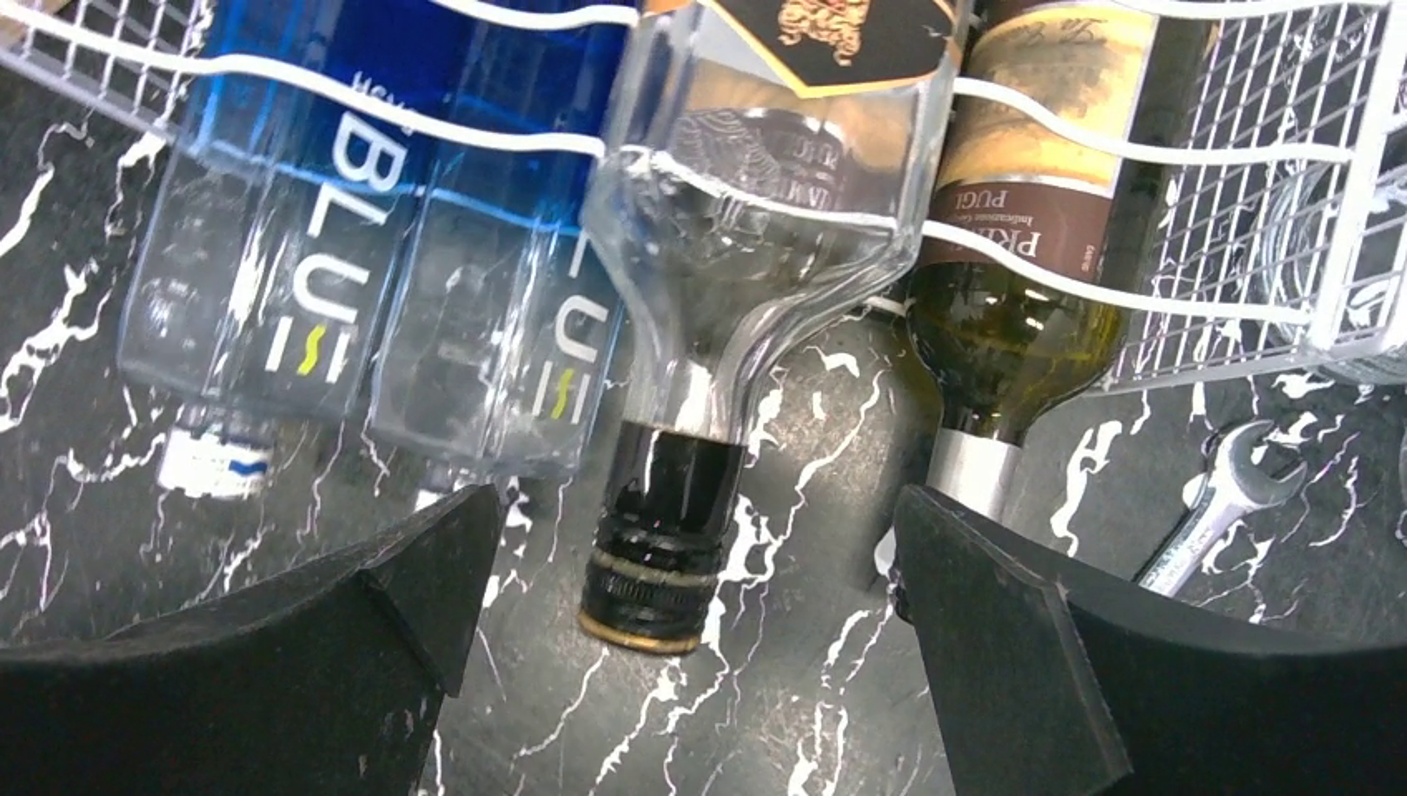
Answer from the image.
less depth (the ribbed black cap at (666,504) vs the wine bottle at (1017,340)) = ribbed black cap
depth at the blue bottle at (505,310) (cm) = 23.7
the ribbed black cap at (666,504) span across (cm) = 2.7
